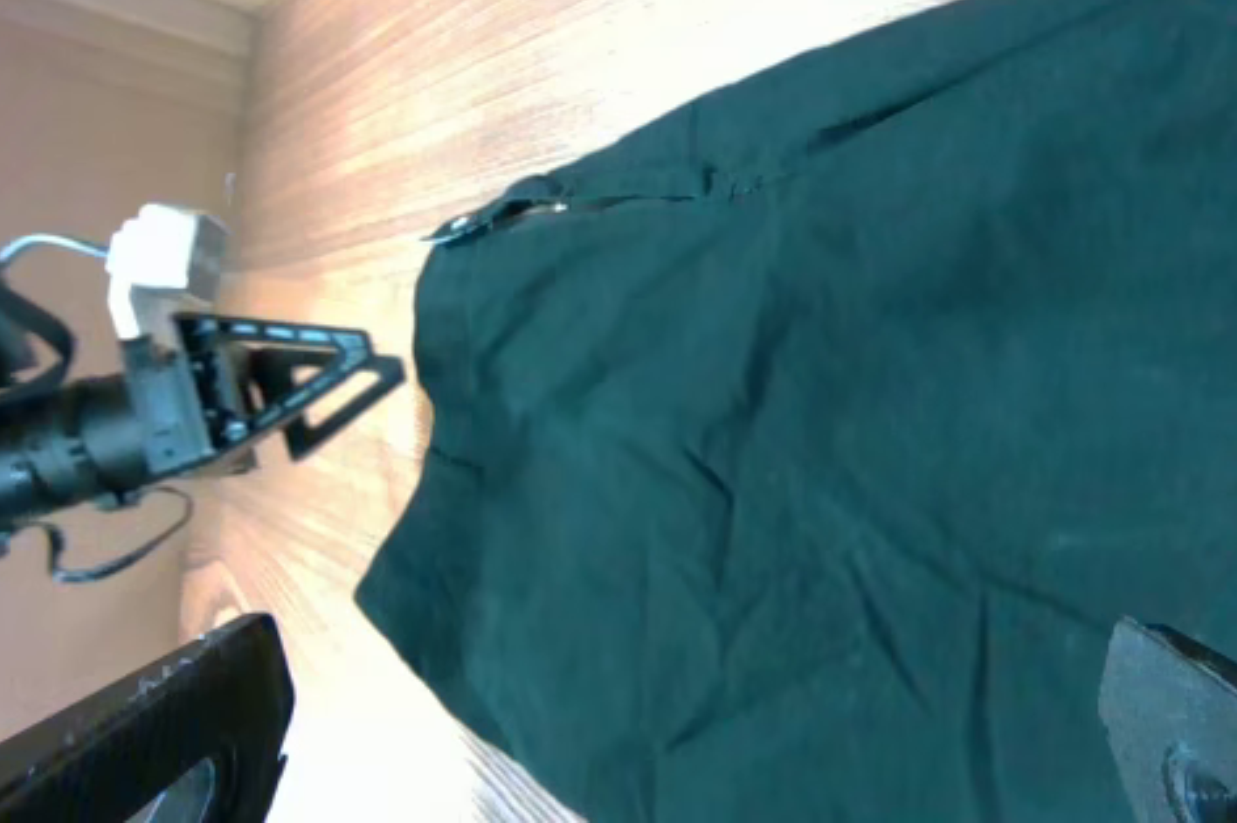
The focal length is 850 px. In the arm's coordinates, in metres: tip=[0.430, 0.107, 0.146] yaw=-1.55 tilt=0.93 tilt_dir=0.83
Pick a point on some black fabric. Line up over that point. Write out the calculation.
Black fabric: at (1023, 336)
Going straight down, the gripper lands at: (1161, 568)
Error right in the image ≈ -0.031 m
Error up in the image ≈ 0.061 m
Image right, in the arm's axes = (cos(yaw), sin(yaw)) = (cos(-1.55), sin(-1.55)) = (0.021, -1.000)
Image up, in the arm's axes = (-sin(yaw), cos(yaw)) = (1.000, 0.021)
Move = error right × image right + error up × image up = -0.031 × (0.021, -1.000) + 0.061 × (1.000, 0.021) = (0.060, 0.032) m
Target = tip + move = (0.430, 0.107) + (0.060, 0.032) = (0.490, 0.139) m
Distance to move = √(0.060² + 0.032²) = 0.068 m
Already lined up (within 0.02 m)? 0.068 ≥ 0.02, so no
